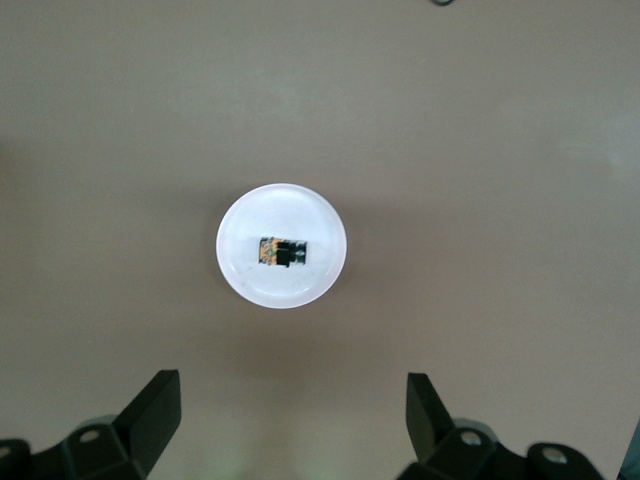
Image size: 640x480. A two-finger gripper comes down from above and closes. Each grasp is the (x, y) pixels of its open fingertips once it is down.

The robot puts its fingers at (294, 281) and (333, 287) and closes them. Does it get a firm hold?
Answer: No

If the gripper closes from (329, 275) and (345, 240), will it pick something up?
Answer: No

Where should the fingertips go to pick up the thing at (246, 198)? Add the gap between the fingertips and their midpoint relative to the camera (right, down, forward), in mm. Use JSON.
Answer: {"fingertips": [[316, 266], [341, 283]], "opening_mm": 47, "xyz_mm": [9, 51, 583]}

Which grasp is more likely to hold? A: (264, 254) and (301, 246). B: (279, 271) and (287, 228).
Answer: B

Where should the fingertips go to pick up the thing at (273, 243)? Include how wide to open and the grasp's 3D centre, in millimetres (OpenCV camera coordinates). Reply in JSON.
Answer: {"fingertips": [[280, 267], [285, 231]], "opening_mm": 55, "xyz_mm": [-57, 12, 564]}

